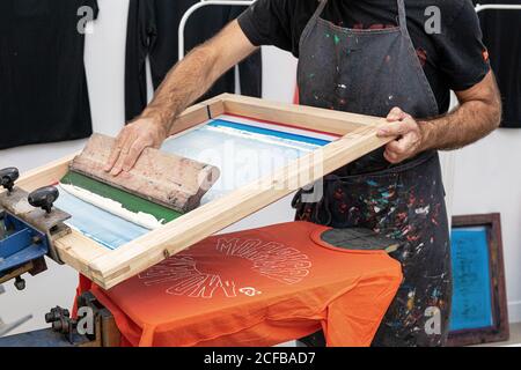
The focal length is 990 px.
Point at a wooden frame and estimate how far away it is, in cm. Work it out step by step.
Position in the image: (226, 205)
Edges: (63, 257), (379, 118)
Size in the image = sqrt((379 - 63)^2 + (257 - 118)^2) = 345 px
True size ≈ 70.7 cm
Distance from the camera = focal length * true size / size in the image = 990 * 70.7 / 345 = 202.9 cm
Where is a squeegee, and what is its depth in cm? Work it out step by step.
Position in the image: (140, 184)
Edges: (64, 176), (207, 190)
Size in the image = sqrt((207 - 64)^2 + (190 - 176)^2) = 144 px
True size ≈ 31.7 cm
Distance from the camera = focal length * true size / size in the image = 990 * 31.7 / 144 = 217.9 cm
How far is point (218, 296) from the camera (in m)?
2.05
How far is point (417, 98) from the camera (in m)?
2.48
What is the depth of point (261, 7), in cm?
277.7
